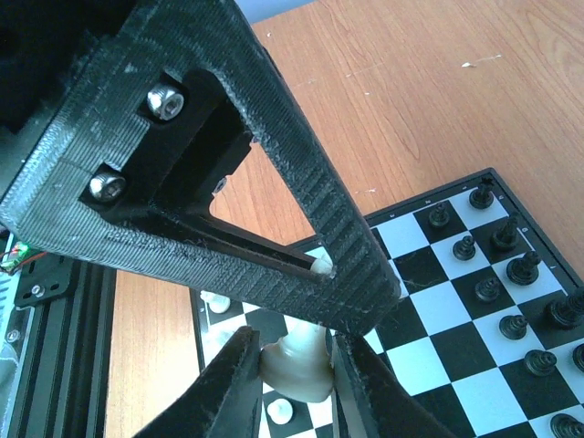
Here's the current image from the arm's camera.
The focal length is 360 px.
Q: Does the black square at pixel (x=465, y=356) surpass 2 centimeters in width?
1: Yes
2: No
A: 1
Q: What distance is there between the black square at pixel (x=465, y=356) and the white pawn at pixel (x=222, y=307)?
1: 18.6 centimeters
2: 9.0 centimeters
3: 4.4 centimeters
4: 38.4 centimeters
A: 1
Q: Please report the distance between the lens and the white pawn at pixel (x=222, y=307).
1: 10.8 centimeters
2: 29.9 centimeters
3: 18.0 centimeters
4: 6.5 centimeters
A: 2
Q: Guess how far the black-and-silver checkerboard at pixel (x=444, y=347) is from the lens.
1: 24.4 centimeters
2: 17.2 centimeters
A: 1
